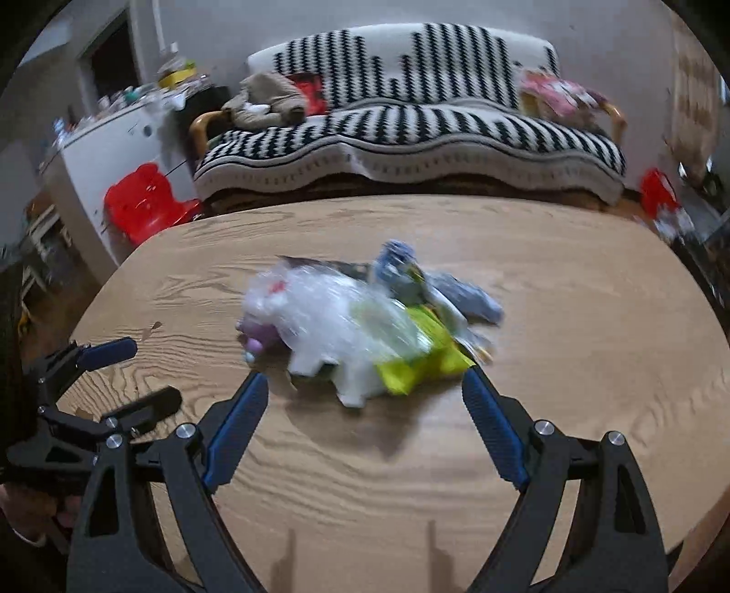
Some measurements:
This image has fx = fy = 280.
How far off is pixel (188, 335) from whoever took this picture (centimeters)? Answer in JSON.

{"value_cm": 28.0}

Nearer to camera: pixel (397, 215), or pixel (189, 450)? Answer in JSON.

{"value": "pixel (189, 450)"}

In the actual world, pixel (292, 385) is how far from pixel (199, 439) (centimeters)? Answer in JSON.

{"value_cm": 16.5}

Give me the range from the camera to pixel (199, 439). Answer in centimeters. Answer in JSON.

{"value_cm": 6.6}

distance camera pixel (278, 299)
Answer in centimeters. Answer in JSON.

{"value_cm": 20.2}

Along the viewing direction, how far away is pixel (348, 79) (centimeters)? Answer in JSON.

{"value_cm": 99.4}

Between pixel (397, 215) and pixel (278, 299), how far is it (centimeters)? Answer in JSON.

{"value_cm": 25.2}

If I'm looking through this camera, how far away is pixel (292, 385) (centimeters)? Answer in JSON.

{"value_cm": 22.8}

